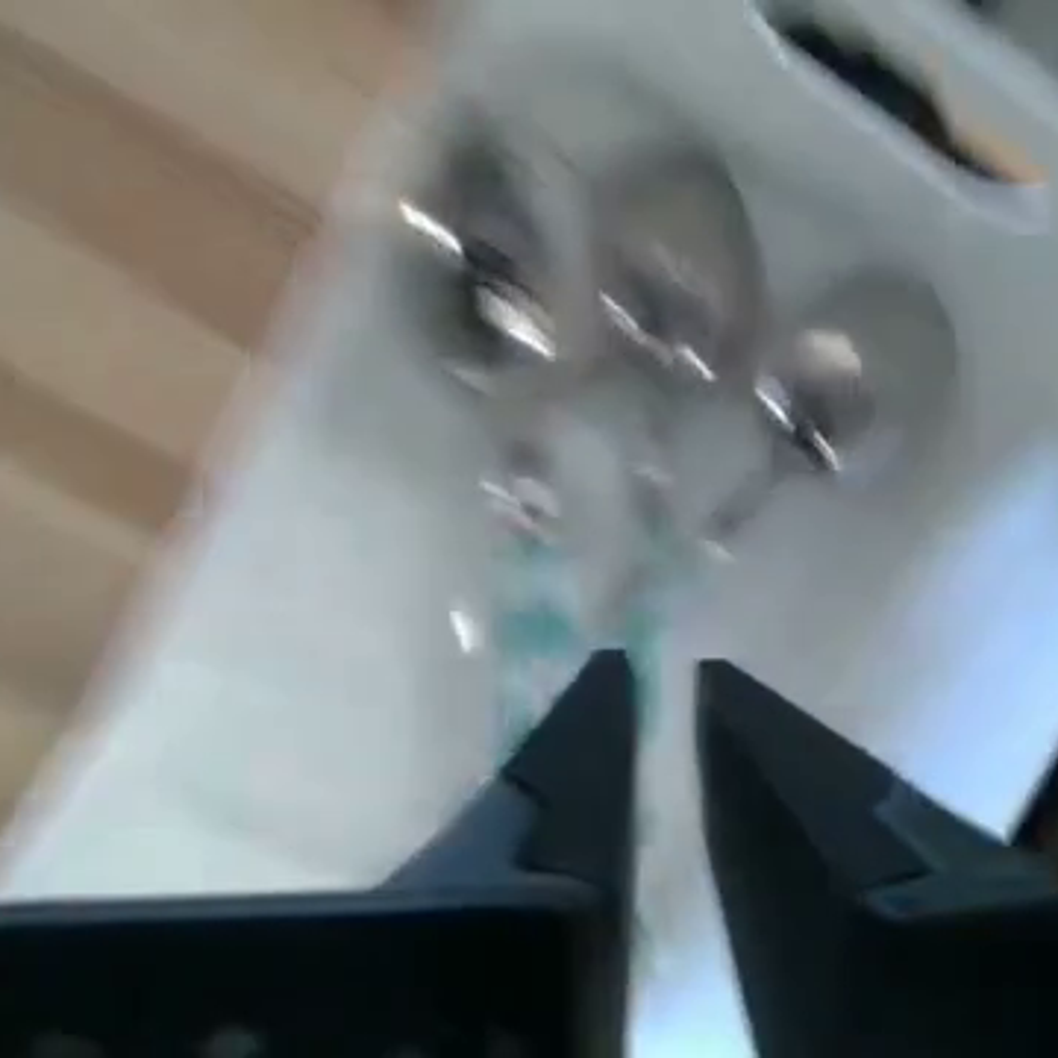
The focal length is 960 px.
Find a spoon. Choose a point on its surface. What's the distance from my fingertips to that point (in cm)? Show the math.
Where the fingertips would meet: pixel (690, 691), depth ≈ 10.9 cm
Spoon: pixel (862, 365), depth ≈ 20.8 cm
Ahead = object depth − fingertip depth = 20.8 − 10.9 = 9.9 cm
Right of the fingertips ≈ 4.7 cm
Down from the fingertips ≈ -5.4 cm
Distance = √(ahead² + right² + down²) = √(9.9² + 4.7² + (-5.4)²) = 12.2 cm
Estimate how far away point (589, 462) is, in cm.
20.9
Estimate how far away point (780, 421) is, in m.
0.215
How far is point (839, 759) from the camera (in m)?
0.078
